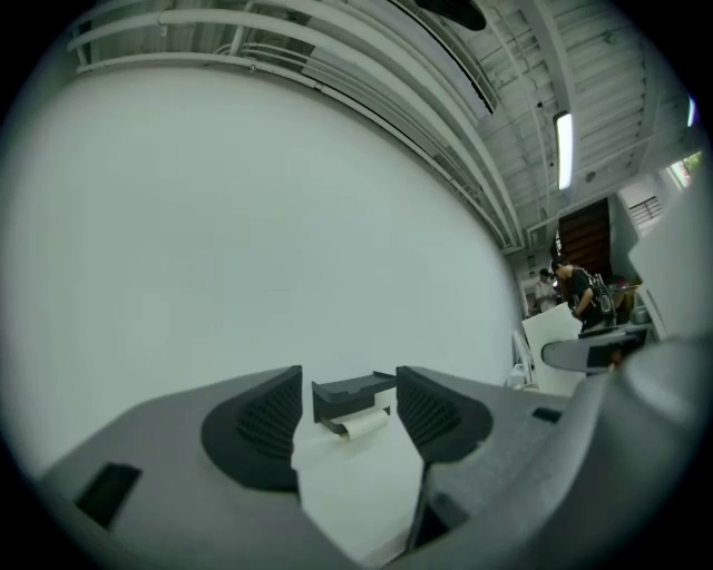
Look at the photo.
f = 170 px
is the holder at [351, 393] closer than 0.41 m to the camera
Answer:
Yes
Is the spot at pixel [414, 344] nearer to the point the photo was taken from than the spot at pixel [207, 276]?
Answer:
No
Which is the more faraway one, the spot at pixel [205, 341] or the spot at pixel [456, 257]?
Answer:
The spot at pixel [456, 257]
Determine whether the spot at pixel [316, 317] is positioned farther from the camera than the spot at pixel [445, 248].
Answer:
No
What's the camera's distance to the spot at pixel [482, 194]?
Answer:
Roughly 1.528 m
